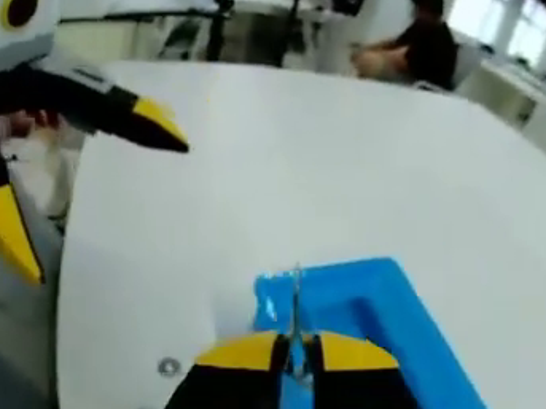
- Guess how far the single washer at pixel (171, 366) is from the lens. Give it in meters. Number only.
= 0.215
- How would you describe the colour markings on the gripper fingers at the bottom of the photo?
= The gripper fingers are marked with contrasting areas of yellow and black.
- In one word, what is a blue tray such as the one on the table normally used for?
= Storage
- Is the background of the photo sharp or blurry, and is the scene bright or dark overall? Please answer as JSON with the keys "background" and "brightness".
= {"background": "blurry", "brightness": "bright"}
